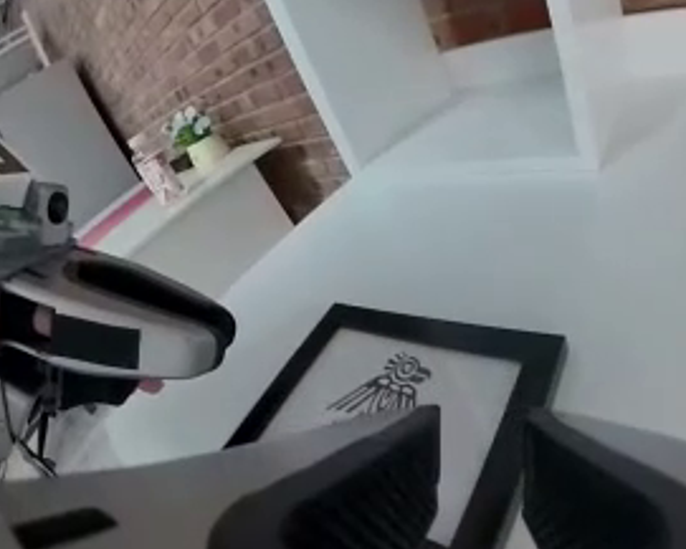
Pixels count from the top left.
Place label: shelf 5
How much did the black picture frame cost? I can't tell its price from the photo.
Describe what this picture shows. A gripper is above a white surface with a black-framed picture of a bird-like design on it, with another robot arm to the left and a brick-patterned wall and flowers in the background.
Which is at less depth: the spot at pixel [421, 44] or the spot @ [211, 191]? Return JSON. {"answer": "spot at pixel [421, 44]"}
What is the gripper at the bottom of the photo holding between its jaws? Nothing that can be seen
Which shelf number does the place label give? Shelf 5
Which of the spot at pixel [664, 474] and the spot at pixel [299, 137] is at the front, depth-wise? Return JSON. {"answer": "spot at pixel [664, 474]"}
